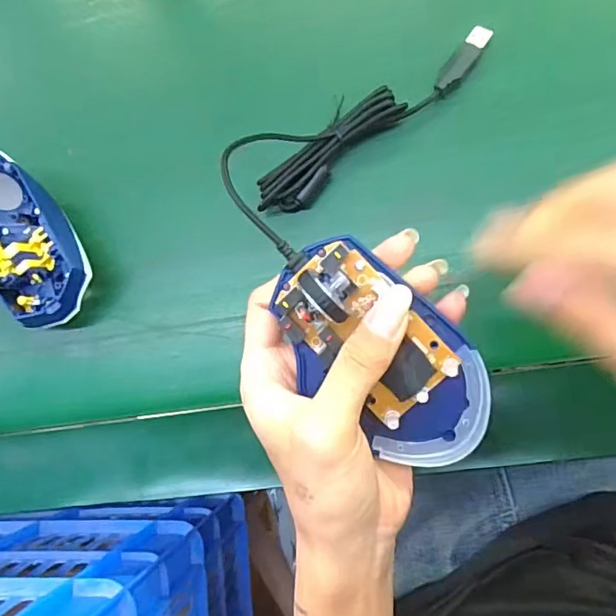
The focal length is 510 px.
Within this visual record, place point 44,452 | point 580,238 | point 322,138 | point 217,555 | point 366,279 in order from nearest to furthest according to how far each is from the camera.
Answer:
point 580,238, point 366,279, point 322,138, point 44,452, point 217,555

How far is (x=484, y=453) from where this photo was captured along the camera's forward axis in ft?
1.121

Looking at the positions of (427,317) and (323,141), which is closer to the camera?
(427,317)

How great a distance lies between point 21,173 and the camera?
12.14 inches

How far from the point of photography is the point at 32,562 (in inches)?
15.69

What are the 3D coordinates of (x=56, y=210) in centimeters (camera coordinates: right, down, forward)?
(-15.5, -6.0, 31.3)

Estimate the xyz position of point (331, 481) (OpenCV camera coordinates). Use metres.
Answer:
(0.009, 0.069, 0.203)

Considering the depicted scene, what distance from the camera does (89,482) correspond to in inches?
12.84

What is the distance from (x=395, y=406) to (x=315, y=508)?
0.057 metres

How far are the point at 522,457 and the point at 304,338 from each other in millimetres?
199

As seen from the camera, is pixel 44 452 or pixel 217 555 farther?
pixel 217 555

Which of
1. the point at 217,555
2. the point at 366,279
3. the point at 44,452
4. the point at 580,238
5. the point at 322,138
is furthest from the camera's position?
the point at 217,555

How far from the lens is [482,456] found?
343 millimetres

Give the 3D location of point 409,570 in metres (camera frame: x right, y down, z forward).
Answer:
(0.067, 0.173, 0.335)

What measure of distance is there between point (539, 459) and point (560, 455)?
0.044 ft

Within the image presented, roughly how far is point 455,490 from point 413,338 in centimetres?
17.1

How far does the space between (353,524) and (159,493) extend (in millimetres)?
151

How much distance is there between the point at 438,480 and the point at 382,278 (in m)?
0.190

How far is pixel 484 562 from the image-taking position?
12.71 inches

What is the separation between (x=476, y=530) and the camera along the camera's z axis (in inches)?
13.17

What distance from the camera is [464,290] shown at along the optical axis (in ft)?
0.750

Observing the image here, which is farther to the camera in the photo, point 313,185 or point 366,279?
point 313,185

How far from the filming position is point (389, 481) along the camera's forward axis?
23.9 cm
